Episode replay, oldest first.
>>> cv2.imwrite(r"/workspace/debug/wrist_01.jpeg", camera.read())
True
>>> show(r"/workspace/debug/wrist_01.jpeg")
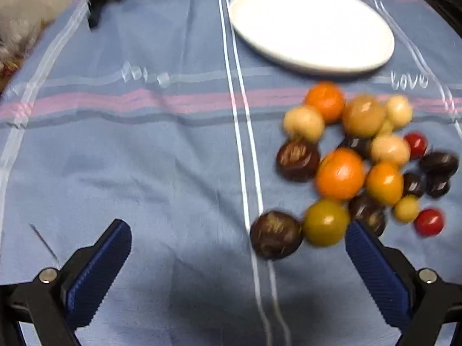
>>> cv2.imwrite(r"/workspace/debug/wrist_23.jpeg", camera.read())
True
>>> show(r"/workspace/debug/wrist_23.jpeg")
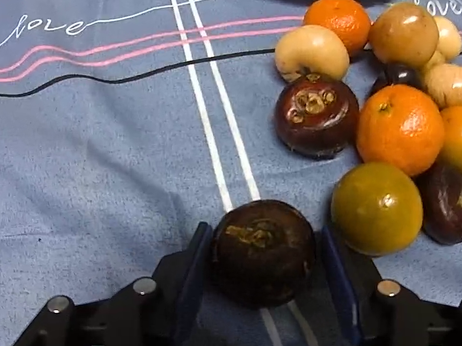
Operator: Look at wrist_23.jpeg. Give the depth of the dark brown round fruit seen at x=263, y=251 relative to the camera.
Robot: About 10.3 cm from the camera.
